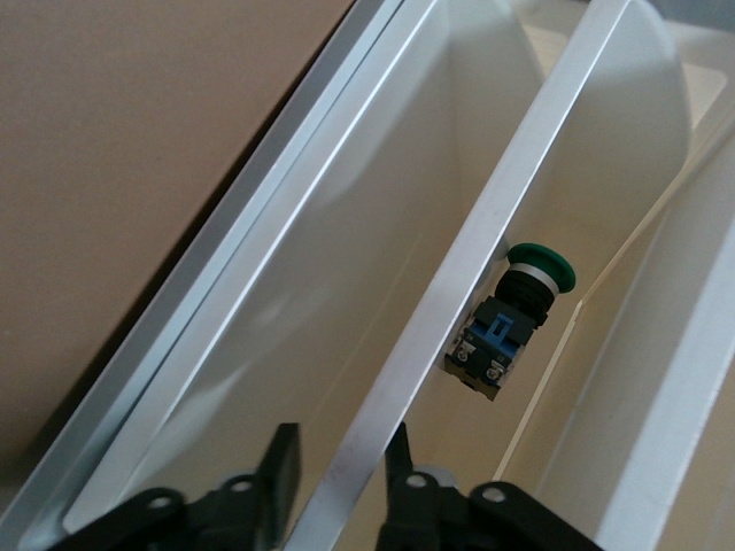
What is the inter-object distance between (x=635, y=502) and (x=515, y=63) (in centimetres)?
19.3

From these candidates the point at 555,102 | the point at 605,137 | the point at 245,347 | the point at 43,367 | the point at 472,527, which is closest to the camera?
the point at 472,527

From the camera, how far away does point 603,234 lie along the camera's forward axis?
297 mm

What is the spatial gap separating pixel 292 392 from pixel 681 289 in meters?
0.18

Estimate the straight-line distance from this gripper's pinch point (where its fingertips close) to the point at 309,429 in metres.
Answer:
0.11

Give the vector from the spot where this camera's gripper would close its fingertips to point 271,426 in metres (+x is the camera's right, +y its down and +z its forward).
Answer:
(-0.041, 0.013, 0.064)

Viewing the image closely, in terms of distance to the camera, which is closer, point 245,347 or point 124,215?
point 124,215

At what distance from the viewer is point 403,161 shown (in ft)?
0.76

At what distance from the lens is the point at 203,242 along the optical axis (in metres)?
0.15

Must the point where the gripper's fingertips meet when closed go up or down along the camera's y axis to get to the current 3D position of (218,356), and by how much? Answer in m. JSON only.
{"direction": "up", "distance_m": 0.035}

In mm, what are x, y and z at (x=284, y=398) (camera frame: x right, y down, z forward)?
(-44, 60, 227)

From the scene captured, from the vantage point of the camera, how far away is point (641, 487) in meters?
0.12

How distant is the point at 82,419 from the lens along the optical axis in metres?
0.14

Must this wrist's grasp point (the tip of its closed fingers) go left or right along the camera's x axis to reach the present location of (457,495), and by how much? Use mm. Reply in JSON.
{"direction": "right", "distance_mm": 33}

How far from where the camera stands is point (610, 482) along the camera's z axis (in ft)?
0.42

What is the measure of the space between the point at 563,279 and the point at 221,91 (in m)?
0.18

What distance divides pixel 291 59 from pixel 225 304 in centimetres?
8.9

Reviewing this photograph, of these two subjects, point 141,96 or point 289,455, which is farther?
point 289,455

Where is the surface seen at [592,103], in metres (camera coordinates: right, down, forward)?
(0.106, -0.085, 0.212)

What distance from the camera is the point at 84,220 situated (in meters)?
0.12

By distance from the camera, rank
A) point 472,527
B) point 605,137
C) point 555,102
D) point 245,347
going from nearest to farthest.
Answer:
point 472,527, point 555,102, point 245,347, point 605,137

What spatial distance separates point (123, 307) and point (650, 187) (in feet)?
0.86

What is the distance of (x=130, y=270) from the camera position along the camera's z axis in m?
0.14

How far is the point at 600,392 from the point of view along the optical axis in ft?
0.62

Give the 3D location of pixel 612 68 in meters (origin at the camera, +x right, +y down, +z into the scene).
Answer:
(0.105, -0.092, 0.191)

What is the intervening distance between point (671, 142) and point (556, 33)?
0.08 meters

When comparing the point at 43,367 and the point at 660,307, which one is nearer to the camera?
the point at 43,367
